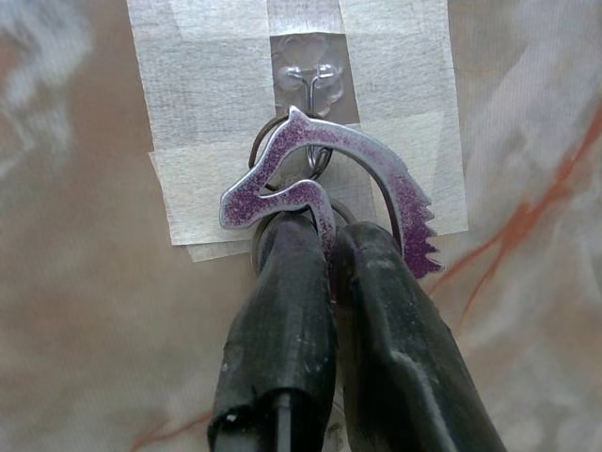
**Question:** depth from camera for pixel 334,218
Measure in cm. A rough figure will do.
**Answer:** 11 cm.

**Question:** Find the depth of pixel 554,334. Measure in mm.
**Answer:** 154 mm.

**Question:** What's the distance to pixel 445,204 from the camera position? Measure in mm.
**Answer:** 125 mm.

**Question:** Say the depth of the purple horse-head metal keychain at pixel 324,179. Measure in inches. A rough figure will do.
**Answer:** 4 in.

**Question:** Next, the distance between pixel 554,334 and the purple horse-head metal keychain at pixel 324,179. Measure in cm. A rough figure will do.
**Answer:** 12 cm.

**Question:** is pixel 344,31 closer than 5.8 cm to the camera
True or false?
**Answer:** False.

